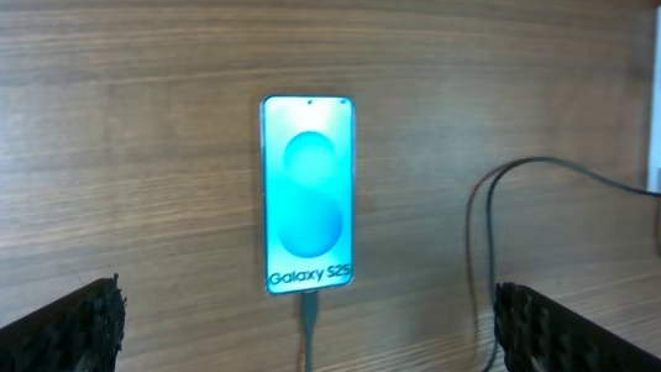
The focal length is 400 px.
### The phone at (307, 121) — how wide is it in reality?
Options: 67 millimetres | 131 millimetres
67 millimetres

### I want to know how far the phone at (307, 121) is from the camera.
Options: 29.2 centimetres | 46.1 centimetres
29.2 centimetres

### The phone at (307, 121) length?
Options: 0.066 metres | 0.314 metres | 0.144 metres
0.144 metres

